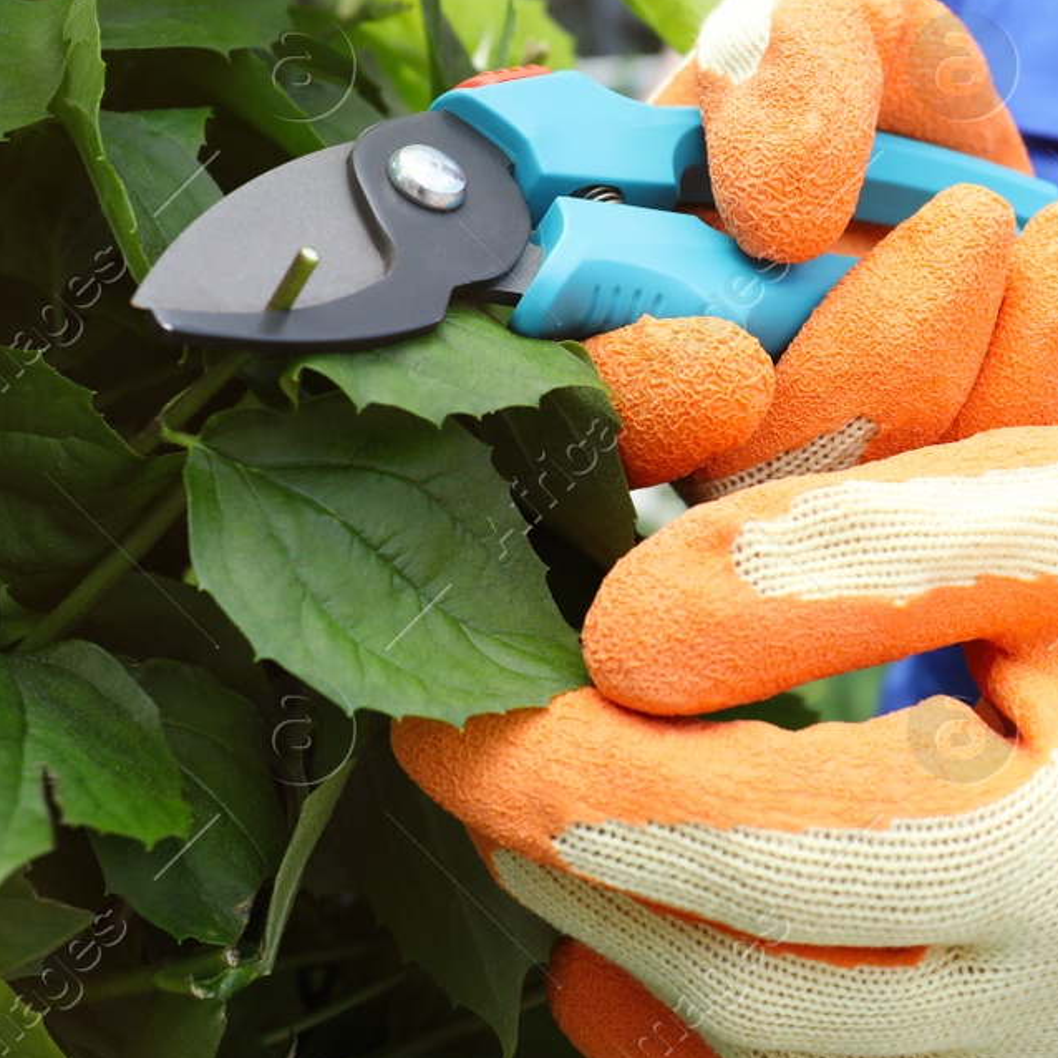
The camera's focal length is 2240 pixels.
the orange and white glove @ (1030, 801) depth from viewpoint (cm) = 35.9
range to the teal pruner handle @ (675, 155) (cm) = 39.6
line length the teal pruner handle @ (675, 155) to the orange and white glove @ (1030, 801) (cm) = 12.7
